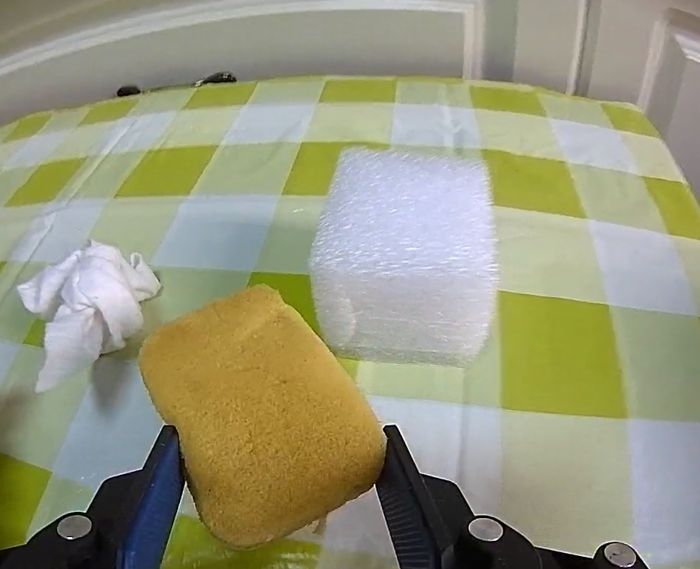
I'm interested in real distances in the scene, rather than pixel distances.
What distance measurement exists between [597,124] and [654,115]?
4.35 inches

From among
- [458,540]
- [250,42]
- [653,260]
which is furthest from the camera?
[250,42]

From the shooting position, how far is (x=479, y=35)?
333 mm

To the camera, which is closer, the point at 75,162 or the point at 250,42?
the point at 75,162

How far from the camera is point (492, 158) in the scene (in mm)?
269

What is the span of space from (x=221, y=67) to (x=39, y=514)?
381mm

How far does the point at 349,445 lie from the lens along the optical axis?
10.7 centimetres

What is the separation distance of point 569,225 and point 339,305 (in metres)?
0.146

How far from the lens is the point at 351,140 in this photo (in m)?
0.287

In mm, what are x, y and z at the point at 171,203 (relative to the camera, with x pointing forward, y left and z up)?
(258, 103, 49)

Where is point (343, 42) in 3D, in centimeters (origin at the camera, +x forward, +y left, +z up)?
(35.5, -0.1, 20.1)

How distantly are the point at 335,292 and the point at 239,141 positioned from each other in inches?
7.37

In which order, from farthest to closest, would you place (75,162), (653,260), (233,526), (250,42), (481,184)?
(250,42) → (75,162) → (653,260) → (481,184) → (233,526)

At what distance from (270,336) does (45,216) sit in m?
0.239

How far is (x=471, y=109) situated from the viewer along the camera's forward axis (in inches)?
12.20

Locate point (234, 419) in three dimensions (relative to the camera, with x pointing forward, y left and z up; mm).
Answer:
(110, 28, -33)

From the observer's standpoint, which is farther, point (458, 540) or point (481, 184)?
point (481, 184)

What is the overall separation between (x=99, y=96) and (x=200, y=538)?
448 mm

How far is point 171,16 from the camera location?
34.6 cm

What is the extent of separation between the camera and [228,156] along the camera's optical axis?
0.286 metres

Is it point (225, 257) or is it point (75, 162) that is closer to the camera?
point (225, 257)

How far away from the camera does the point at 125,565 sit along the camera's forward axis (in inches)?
2.43

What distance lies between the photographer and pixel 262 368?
119 mm
